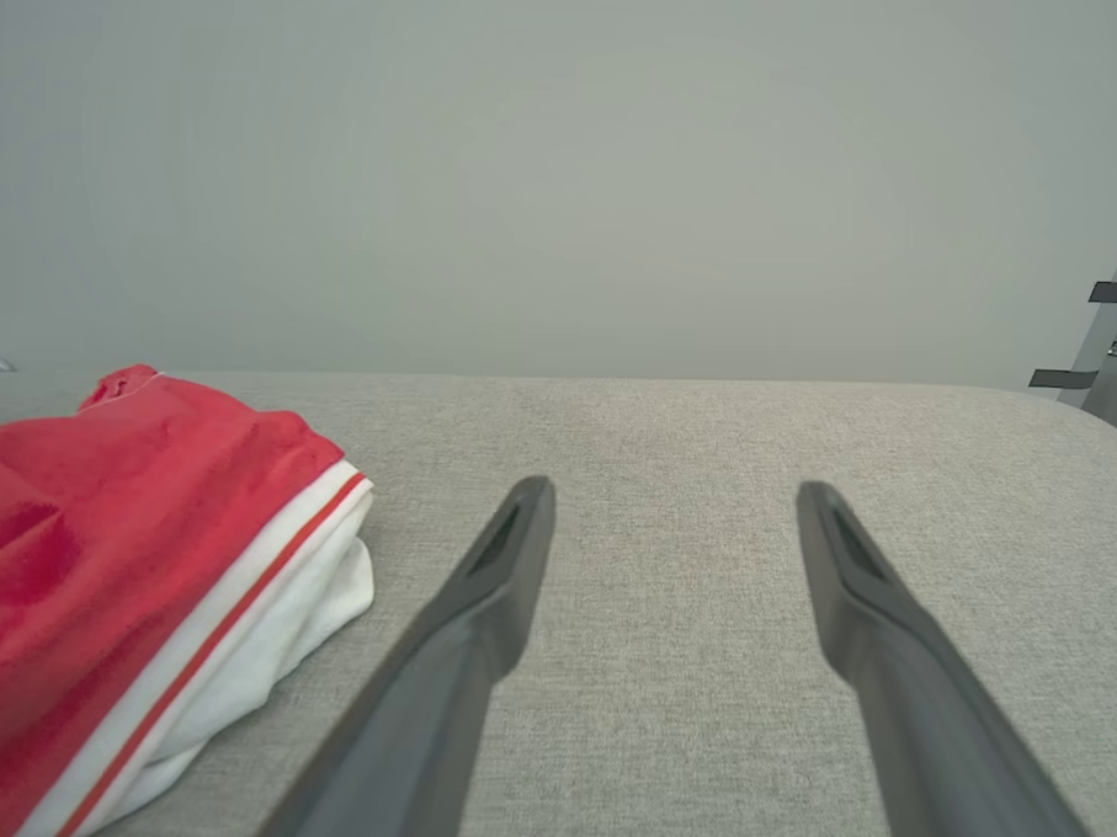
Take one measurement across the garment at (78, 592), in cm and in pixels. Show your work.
Real span ~ 10.9 cm
Edge pixels: (3, 424), (166, 789)
Span in the image = sqrt((166 - 3)**2 + (789 - 424)**2) = 400 px
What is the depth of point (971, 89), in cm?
43.0
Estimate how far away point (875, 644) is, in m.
0.076
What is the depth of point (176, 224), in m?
0.517
